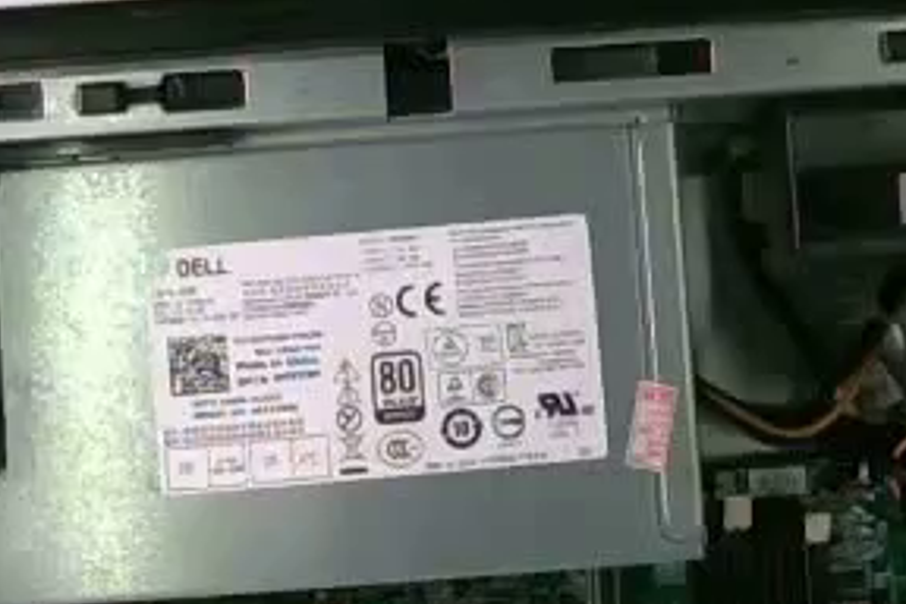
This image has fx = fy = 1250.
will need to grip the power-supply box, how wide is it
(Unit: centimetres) approx. 8 centimeters
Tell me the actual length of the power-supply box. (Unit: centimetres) approx. 12 centimeters
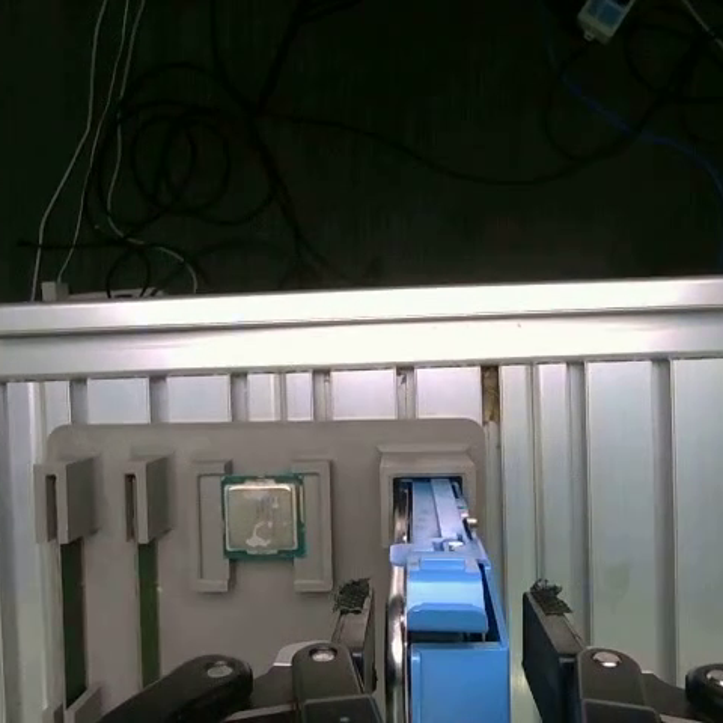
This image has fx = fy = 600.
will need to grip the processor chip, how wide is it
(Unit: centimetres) approx. 4 centimeters
